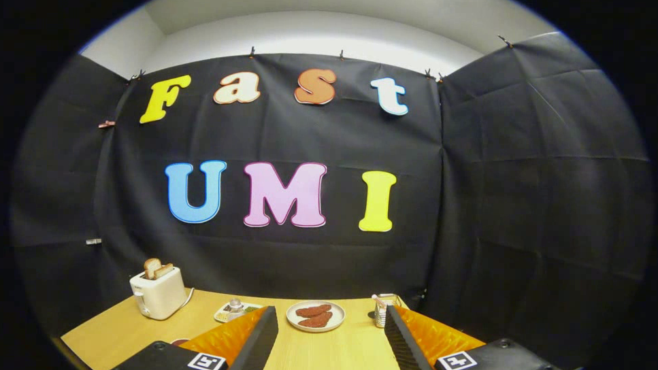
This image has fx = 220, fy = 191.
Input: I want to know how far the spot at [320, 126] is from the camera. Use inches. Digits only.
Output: 39.8
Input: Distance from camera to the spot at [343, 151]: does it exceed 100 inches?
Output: no
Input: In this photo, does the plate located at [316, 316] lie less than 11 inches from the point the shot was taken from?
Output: no
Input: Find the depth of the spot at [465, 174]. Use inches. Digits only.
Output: 36.0
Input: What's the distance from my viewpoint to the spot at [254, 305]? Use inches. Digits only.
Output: 26.7
